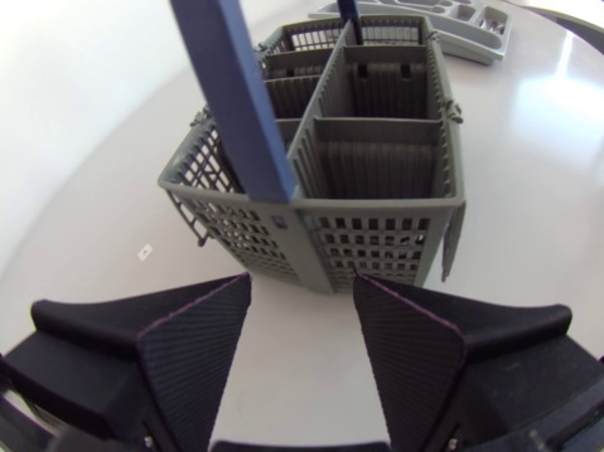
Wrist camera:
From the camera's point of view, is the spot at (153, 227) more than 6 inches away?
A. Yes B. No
A
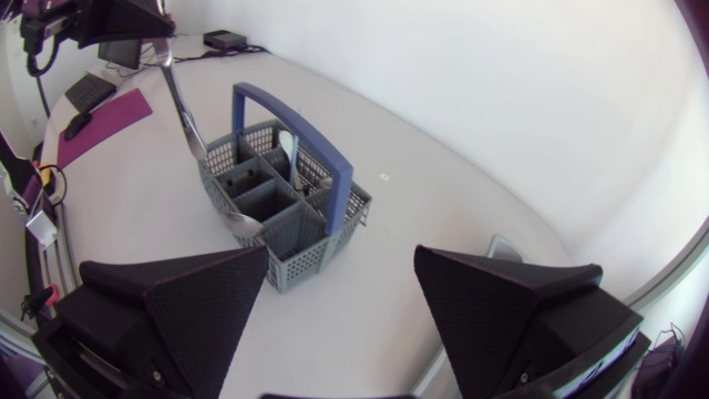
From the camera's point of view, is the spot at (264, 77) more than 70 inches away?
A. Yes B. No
B
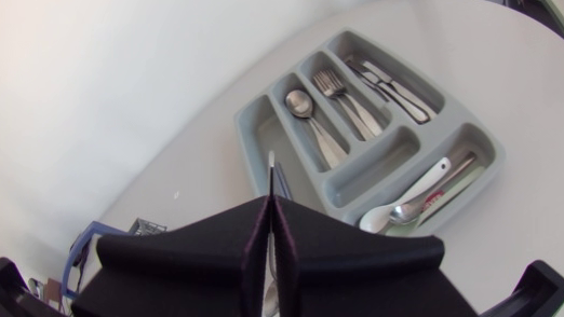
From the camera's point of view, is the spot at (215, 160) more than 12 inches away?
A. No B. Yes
B
